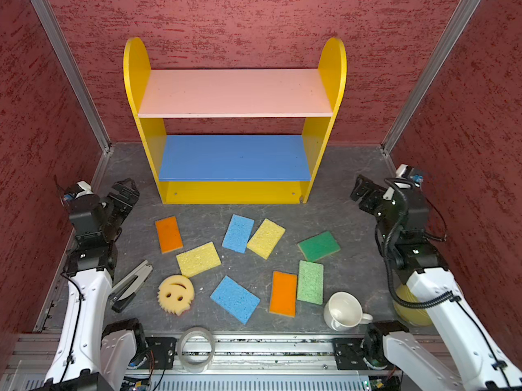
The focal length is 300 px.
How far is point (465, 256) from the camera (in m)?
0.855
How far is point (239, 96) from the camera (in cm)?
78.8
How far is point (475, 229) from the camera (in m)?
0.823
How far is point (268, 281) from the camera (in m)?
0.877
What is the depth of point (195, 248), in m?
0.927
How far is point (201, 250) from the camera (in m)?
0.922
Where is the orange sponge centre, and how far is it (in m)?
(283, 289), 0.850 m
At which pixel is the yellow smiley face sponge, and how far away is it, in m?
(177, 288), 0.827 m
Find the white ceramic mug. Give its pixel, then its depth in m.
(342, 309), 0.817 m
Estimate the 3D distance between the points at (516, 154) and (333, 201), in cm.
50.5
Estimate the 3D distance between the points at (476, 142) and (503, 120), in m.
0.095
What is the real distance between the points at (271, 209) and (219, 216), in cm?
18.3
